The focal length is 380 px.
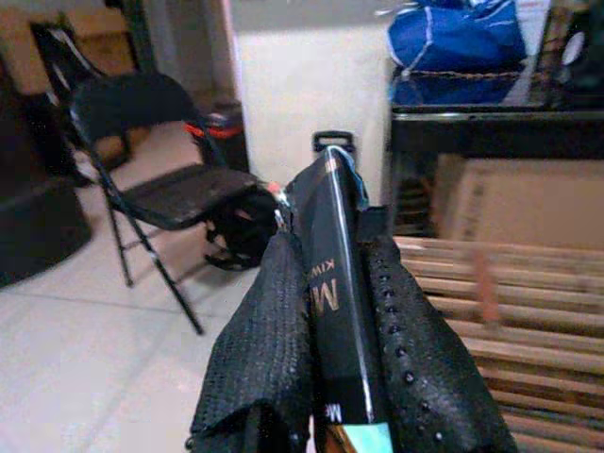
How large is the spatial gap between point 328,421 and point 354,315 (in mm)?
18

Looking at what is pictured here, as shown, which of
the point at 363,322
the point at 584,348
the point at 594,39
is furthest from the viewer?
the point at 594,39

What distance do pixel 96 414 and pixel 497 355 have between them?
3.128 ft

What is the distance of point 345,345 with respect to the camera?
0.064m

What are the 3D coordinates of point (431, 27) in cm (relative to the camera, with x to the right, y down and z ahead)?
(30.9, -46.0, 87.9)

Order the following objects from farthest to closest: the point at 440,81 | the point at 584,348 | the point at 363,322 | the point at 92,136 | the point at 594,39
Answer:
1. the point at 92,136
2. the point at 440,81
3. the point at 594,39
4. the point at 584,348
5. the point at 363,322

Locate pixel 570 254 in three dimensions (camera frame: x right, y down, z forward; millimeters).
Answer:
(463, 50, 643)

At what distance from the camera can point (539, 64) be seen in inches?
35.54

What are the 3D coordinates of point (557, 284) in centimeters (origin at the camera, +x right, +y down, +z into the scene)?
(40.3, 9.3, 59.0)

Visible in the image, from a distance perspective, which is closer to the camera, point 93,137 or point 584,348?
point 584,348

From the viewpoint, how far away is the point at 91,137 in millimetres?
1109

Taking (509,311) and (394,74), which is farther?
(394,74)

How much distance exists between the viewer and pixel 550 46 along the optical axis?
1.094 metres

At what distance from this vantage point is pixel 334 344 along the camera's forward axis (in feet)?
0.215

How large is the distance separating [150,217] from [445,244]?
807mm

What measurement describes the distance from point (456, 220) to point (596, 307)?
0.262m

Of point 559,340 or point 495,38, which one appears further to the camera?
point 495,38

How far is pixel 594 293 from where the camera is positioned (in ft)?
1.861

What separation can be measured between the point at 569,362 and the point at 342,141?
3.432 ft

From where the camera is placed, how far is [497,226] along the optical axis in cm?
72.2

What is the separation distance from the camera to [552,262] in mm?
635

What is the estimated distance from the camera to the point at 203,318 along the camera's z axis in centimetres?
123.7

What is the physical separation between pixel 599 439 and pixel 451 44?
0.802 metres
